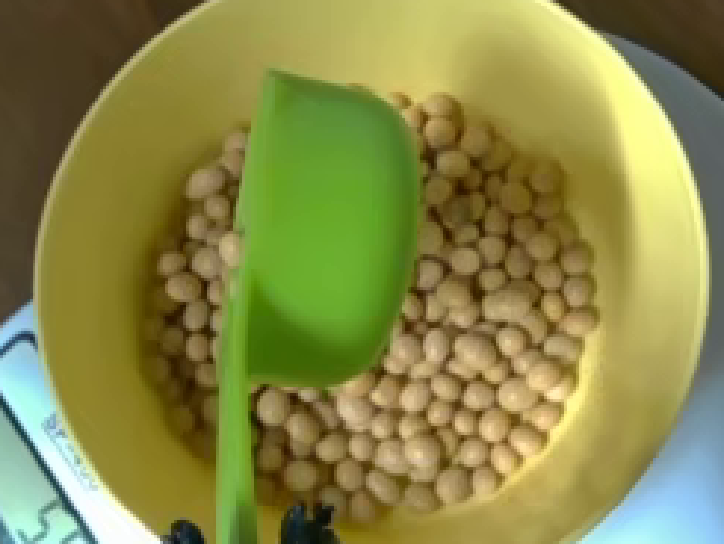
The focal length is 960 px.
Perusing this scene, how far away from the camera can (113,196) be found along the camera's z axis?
0.194 m

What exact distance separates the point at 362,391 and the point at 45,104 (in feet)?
0.461

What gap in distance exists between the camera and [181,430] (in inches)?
7.71

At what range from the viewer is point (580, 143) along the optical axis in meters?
0.194

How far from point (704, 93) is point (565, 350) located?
65mm

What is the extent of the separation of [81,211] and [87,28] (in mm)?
113

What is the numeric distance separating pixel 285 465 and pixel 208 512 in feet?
0.079

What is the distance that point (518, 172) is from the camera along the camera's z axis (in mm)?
209

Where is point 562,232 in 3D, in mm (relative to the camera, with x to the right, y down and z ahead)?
(40, -8, 206)

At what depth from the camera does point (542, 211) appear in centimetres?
20.6

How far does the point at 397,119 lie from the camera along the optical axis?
0.430 feet

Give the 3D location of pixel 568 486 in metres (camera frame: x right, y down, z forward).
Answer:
(0.036, 0.038, 0.176)

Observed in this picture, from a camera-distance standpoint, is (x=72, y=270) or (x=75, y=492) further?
(x=75, y=492)

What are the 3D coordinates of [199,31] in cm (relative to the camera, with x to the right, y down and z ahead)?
(-3.2, -4.7, 18.6)

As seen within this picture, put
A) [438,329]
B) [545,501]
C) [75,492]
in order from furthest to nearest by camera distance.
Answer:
[75,492]
[438,329]
[545,501]

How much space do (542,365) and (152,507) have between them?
0.268 feet

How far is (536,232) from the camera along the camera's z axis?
0.205 metres

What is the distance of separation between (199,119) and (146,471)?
0.246 ft

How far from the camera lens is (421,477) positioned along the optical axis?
0.654 ft

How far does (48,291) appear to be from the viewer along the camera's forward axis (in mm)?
178

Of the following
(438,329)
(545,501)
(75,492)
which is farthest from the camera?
(75,492)

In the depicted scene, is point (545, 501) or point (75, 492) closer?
point (545, 501)
